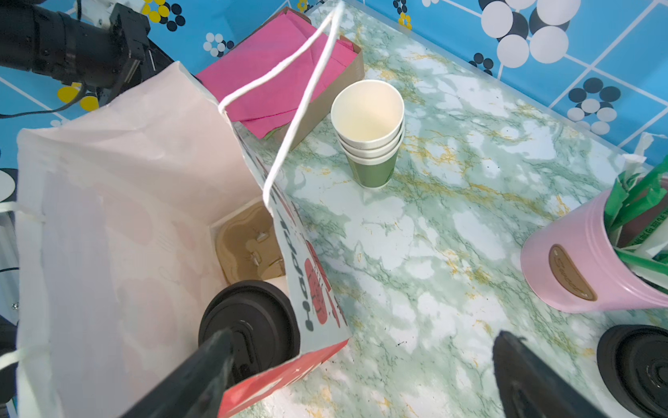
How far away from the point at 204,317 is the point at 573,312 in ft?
1.368

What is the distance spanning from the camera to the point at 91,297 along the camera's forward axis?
0.592ft

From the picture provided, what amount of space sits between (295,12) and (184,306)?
0.532 metres

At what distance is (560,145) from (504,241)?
0.192m

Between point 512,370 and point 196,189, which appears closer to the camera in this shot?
point 512,370

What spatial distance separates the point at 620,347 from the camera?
288 mm

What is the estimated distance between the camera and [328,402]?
0.339 metres

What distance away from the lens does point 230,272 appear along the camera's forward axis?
371 millimetres

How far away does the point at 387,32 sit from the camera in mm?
554

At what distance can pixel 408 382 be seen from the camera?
33.2cm

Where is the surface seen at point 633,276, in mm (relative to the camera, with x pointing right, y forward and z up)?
(244, 202, -51)

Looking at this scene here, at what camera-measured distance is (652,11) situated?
289 mm

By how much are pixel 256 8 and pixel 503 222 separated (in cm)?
65.6

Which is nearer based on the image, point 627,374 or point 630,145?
point 627,374

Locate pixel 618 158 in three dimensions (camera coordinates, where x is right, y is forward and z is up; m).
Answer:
(0.450, 0.387, 0.074)

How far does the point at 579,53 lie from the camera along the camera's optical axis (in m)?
0.374

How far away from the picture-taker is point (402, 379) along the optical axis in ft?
1.097

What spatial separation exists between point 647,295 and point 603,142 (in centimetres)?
31.6

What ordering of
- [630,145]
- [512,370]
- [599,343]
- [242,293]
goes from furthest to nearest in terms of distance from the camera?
[630,145] → [599,343] → [242,293] → [512,370]

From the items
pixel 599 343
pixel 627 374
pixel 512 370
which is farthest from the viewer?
pixel 599 343

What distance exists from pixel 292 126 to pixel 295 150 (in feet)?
1.207

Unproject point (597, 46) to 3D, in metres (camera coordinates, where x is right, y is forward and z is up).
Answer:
(0.385, 0.351, 0.222)

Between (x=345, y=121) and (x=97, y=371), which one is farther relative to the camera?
(x=345, y=121)
